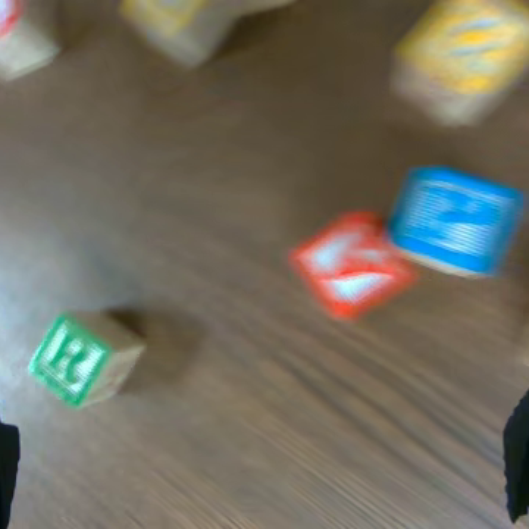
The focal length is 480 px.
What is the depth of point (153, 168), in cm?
23.0
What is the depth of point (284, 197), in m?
0.213
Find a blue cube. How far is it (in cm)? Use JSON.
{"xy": [457, 212], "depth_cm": 16.5}
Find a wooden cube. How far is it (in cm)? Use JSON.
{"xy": [88, 351], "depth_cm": 19.8}
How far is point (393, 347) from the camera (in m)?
0.195
